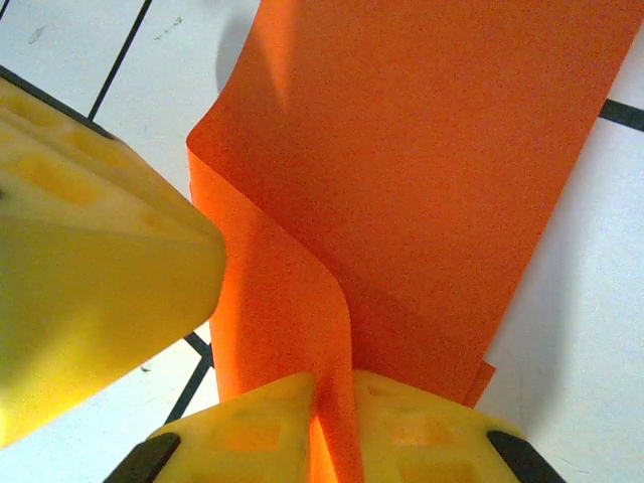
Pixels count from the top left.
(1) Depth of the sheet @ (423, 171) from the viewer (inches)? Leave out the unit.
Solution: 3.7
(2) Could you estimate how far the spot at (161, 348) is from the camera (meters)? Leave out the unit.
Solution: 0.065
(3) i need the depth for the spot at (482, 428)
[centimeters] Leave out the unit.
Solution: 6.4
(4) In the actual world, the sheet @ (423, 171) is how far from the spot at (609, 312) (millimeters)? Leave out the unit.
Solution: 47
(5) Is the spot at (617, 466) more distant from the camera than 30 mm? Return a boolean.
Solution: true
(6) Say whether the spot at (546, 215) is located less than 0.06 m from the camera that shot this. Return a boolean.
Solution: false
